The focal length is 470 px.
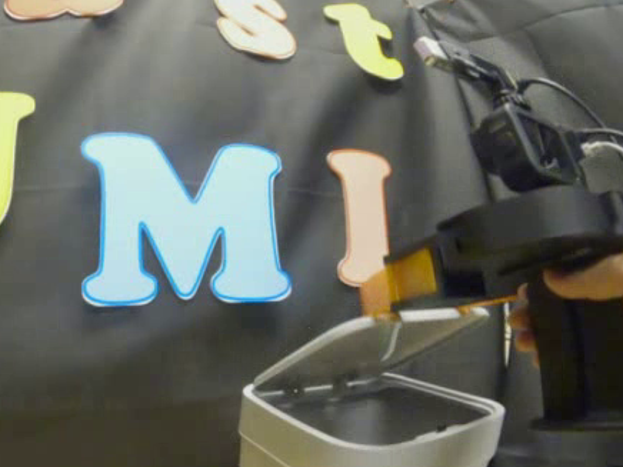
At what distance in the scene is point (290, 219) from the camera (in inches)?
37.36

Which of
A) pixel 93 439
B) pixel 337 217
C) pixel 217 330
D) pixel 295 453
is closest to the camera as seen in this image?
pixel 295 453

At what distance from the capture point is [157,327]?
72.4 centimetres

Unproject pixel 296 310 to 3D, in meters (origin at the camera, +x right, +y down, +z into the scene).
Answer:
(-0.027, 0.168, 0.892)

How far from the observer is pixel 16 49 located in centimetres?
73.7

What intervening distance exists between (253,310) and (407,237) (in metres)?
0.511

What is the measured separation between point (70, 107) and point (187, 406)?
0.674m

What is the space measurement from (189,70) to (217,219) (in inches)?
15.32

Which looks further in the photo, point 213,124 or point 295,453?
point 213,124

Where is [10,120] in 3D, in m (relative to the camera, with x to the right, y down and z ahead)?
(-0.512, -0.258, 0.677)

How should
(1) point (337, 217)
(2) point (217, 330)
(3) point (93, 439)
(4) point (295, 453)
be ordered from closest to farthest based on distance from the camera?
1. (4) point (295, 453)
2. (3) point (93, 439)
3. (2) point (217, 330)
4. (1) point (337, 217)

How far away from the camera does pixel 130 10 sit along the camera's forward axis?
2.957 feet

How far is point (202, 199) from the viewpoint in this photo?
2.772ft

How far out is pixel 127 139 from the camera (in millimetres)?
796

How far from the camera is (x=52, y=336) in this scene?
0.621 meters

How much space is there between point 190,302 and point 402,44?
3.829 ft

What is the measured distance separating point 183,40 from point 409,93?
68.2 centimetres

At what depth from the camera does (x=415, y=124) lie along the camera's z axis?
1.284 m

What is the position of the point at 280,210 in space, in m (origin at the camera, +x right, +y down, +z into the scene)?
(-0.062, -0.052, 0.943)

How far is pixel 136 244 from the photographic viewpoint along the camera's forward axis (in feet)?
2.455

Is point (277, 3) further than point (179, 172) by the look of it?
Yes

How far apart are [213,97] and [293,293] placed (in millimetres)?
491

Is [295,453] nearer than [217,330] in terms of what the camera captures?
Yes
